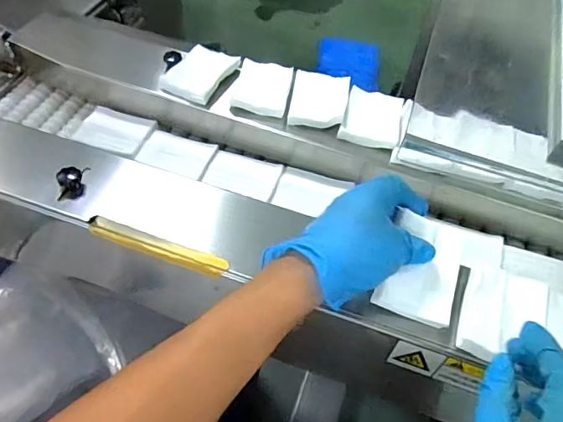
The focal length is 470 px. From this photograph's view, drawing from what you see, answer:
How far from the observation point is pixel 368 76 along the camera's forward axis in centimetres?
100.6

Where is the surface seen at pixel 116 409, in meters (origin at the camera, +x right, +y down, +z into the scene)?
(-0.100, 0.120, 0.287)

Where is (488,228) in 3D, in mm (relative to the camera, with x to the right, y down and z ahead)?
(256, 21, 587)

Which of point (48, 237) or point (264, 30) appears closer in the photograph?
point (48, 237)

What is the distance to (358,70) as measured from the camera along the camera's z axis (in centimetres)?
100.4

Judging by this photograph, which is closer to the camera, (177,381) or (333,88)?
(177,381)

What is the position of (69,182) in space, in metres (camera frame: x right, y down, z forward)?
(-0.218, -0.029, 0.488)

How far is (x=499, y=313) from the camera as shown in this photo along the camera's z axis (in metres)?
0.43

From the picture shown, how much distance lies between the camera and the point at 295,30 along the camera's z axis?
7.882 feet

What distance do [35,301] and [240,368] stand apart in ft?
2.06

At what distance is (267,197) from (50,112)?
1.116ft

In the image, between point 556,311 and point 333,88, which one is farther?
point 333,88

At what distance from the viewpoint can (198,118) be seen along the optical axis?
25.05 inches

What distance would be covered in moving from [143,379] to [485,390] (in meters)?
0.24

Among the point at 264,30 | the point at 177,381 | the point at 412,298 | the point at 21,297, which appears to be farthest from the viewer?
the point at 264,30

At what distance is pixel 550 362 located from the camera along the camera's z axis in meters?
0.32

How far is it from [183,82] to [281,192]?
190 millimetres

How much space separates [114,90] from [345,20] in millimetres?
1975

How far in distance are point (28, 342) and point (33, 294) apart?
88 mm

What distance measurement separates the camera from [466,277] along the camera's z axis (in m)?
0.45

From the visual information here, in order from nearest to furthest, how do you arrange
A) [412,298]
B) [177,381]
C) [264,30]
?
[177,381]
[412,298]
[264,30]

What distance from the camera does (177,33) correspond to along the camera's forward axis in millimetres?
1586

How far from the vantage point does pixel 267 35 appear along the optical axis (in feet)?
7.93
